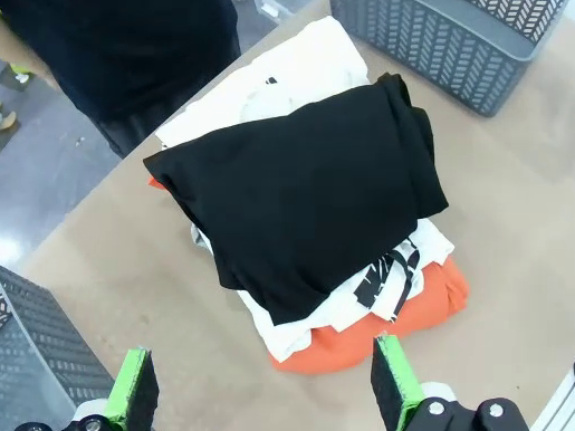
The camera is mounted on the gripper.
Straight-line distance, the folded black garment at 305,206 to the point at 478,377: 28 centimetres.
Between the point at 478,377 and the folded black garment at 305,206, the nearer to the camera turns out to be the folded black garment at 305,206.
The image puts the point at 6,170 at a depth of 164 centimetres.
